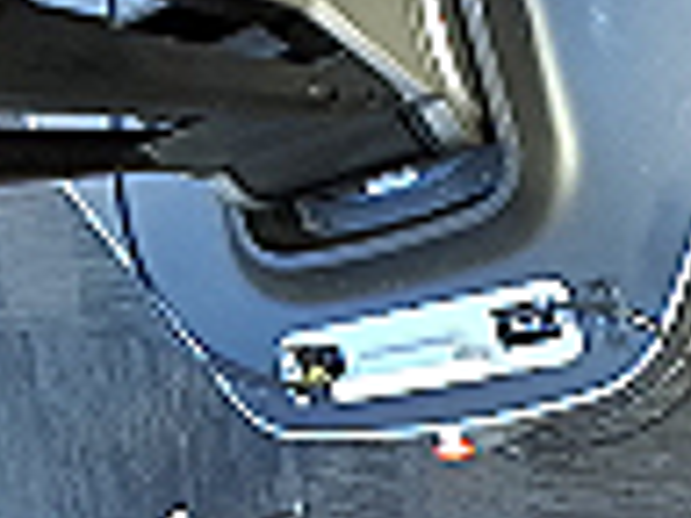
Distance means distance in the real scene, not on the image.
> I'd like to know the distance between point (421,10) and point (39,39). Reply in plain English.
The distance is about 9.2 in.
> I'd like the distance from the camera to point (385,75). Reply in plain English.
It's 12.9 in away.
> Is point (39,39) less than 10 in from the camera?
Yes.
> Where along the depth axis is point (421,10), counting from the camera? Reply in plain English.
14.0 in from the camera.
